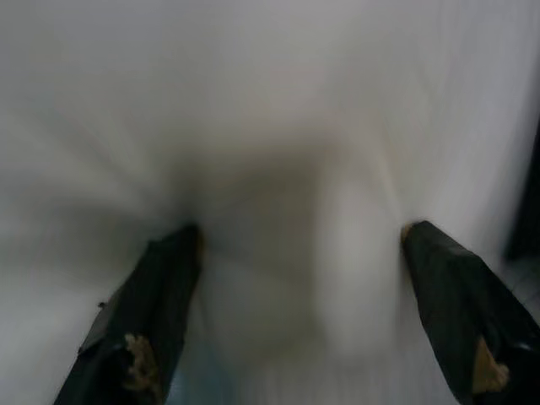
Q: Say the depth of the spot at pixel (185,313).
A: Approx. 8.2 centimetres
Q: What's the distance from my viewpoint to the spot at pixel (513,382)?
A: Approx. 5.9 centimetres
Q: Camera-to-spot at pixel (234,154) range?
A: Approx. 8.1 centimetres
